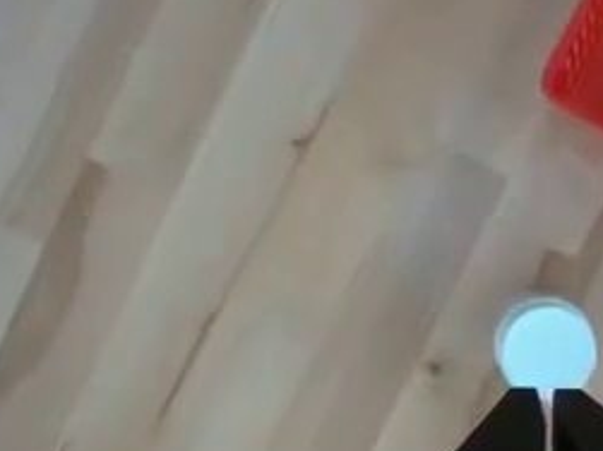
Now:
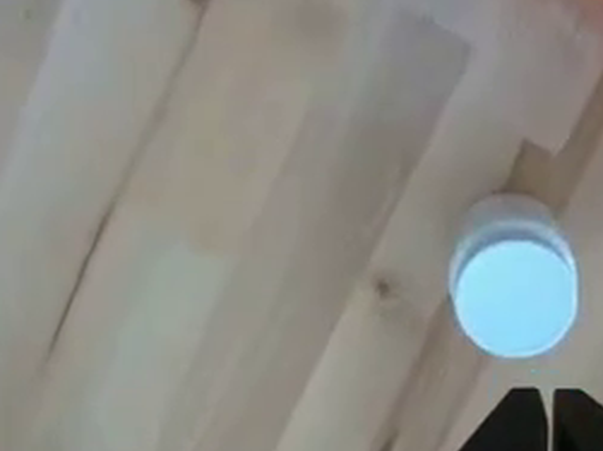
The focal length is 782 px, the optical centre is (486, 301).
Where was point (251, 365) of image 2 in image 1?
[323, 437]
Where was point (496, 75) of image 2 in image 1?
[525, 199]
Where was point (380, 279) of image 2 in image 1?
[433, 361]
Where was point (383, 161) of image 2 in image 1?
[437, 266]
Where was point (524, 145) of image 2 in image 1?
[548, 252]
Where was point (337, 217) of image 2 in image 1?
[400, 310]
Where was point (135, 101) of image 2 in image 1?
[246, 222]
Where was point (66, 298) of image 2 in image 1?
[175, 380]
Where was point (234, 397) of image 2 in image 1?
out of view
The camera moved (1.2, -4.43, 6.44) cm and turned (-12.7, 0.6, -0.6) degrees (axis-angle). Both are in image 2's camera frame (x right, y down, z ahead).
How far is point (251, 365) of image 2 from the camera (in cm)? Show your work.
In image 1: (323, 437)
Lens distortion: small
Without the rotation = (323, 437) rotated by (12.7, -0.6, 0.6) degrees = (316, 261)
Shift in y = 261 - 365 = -104 px
Pixels from centre = 261 - 301 = -40 px
Depth = (focal length * move down - pixels from centre * move ahead) / shift = (782 * (-4.43) - (-40) * 6.44) / (-104) = (-3464.26 - (-257.6)) / (-104) = -3206.66 / (-104) = 30.8 cm
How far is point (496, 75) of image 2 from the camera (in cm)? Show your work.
In image 1: (525, 199)
Lens distortion: small
Without the rotation = (525, 199) rotated by (12.7, -0.6, 0.6) degrees = (521, 15)
Shift in y = 15 - 75 = -60 px
Pixels from centre = 15 - 301 = -286 px
Depth = (focal length * move down - pixels from centre * move ahead) / shift = (782 * (-4.43) - (-286) * 6.44) / (-60) = (-3464.26 - (-1841.84)) / (-60) = -1622.42 / (-60) = 27.0 cm
